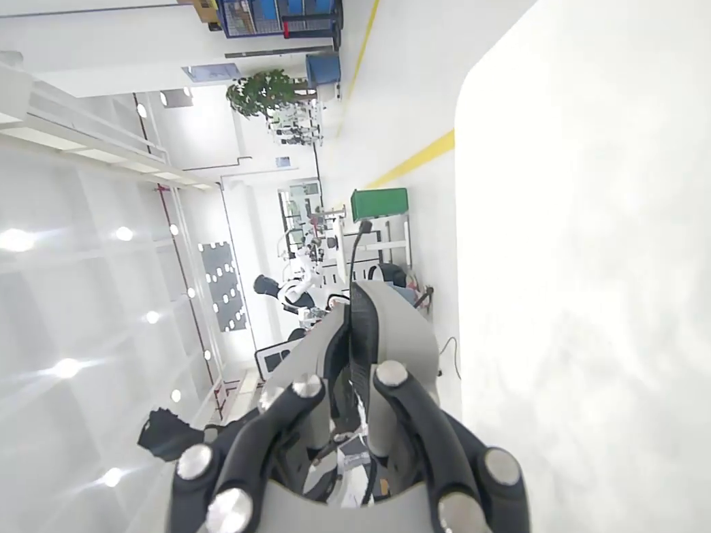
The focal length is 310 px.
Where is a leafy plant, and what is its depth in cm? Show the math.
Pixel: (259, 92)
Endpoints: (234, 109), (290, 77)
Size in pixels = √((290 − 234)² + (109 − 77)²) = 64 px
Physical size ≈ 103.6 cm
Distance = focal length × physical size / size in pixels = 310 × 103.6 / 64 = 501.8 cm
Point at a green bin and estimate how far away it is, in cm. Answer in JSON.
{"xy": [368, 203], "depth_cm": 249.6}
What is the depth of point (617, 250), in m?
0.20
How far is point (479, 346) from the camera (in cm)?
39.7
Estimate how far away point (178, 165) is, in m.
6.55
